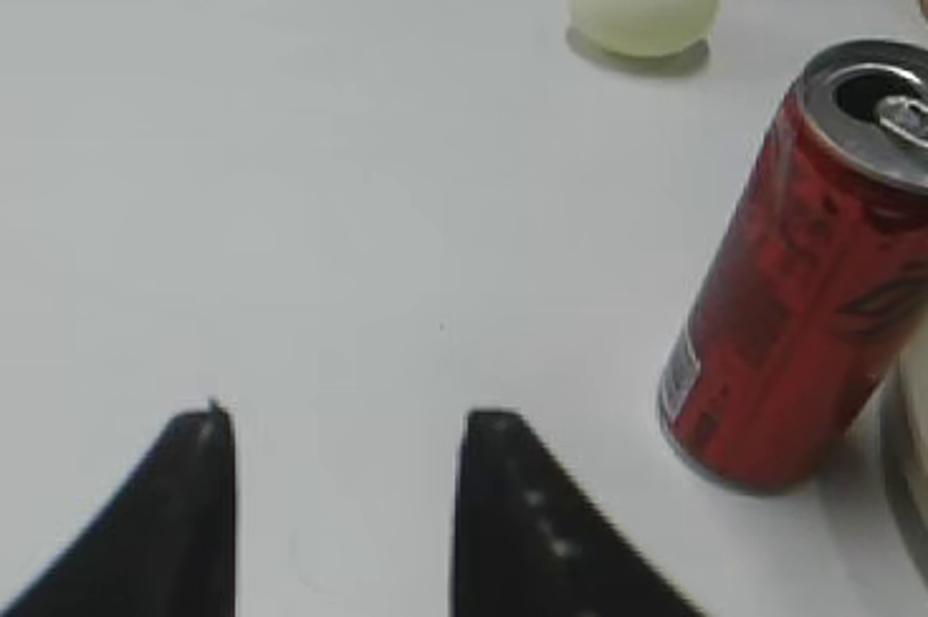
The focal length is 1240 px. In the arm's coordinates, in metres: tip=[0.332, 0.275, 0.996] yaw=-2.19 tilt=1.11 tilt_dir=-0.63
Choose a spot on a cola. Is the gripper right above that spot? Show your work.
Cola: pixel (830, 266)
Where the gripper would land: below the image
Error right in the image: about 0.123 m
Error up in the image: about 0.133 m
Image right, in the arm's axes = (cos(yaw), sin(yaw)) = (cos(-2.19), sin(-2.19)) = (-0.580, -0.814)
Image up, in the arm's axes = (-sin(yaw), cos(yaw)) = (0.814, -0.580)
Move = error right * image right + error up * image up = 0.123 * (-0.580, -0.814) + 0.133 * (0.814, -0.580) = (0.037, -0.177) m
Target = tip + move = (0.332, 0.275) + (0.037, -0.177) = (0.369, 0.098) m
Length of the move = sqrt(0.037^2 + (-0.177)^2) = 0.181 m
Lined up (within 0.02 m)? 0.181 >= 0.02, so no
